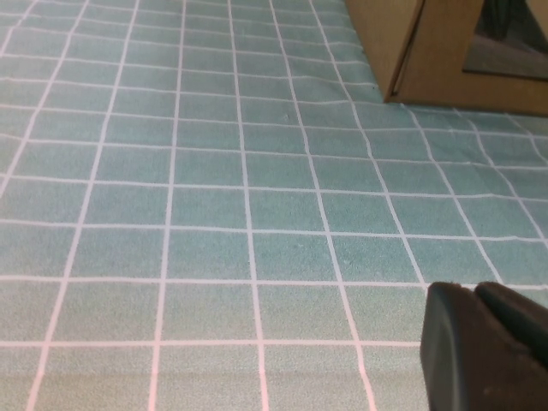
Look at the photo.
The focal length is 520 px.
Need the farther of the surface at x=545, y=264 and the surface at x=396, y=109 from the camera.
the surface at x=396, y=109
The surface at x=199, y=288 nearer to the lens than the surface at x=160, y=130?
yes
Estimate the true distance between the surface at x=160, y=130 and the surface at x=62, y=30. I need it in cm.
approximately 17.8 centimetres
